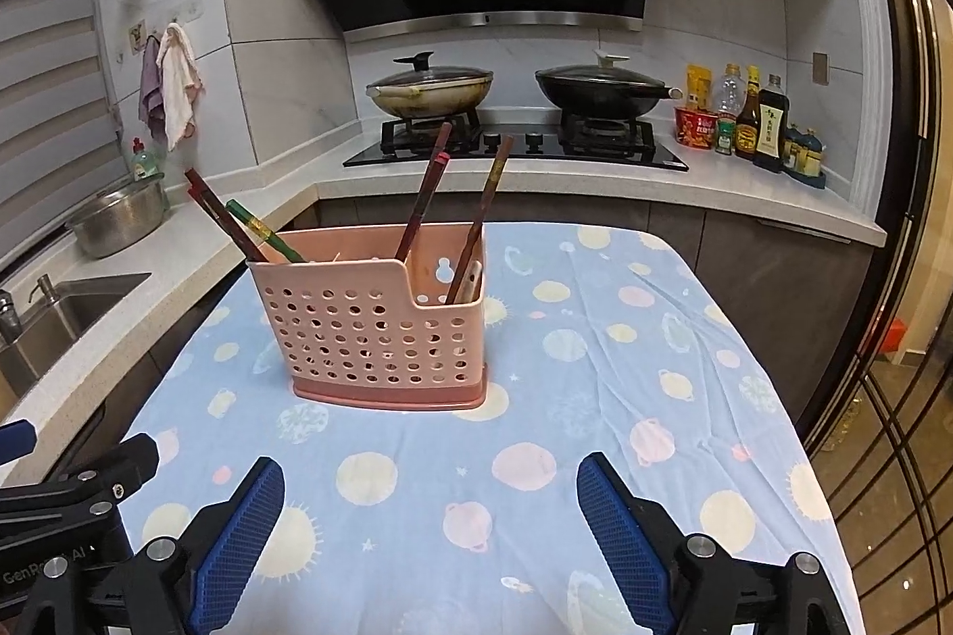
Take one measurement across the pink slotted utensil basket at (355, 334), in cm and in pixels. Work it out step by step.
Real size ≈ 16.0 cm
Edge pixels: (364, 225), (372, 407)
Size in the image = √((372 - 364)² + (407 - 225)²) = 182 px
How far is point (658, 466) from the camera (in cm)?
28.7
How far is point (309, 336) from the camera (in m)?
0.340
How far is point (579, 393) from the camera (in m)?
0.359
